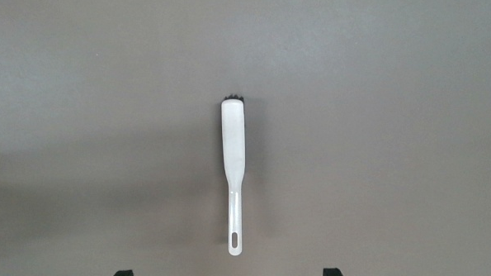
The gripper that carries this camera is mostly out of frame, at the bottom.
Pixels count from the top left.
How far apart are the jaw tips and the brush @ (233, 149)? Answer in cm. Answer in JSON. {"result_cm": 42}
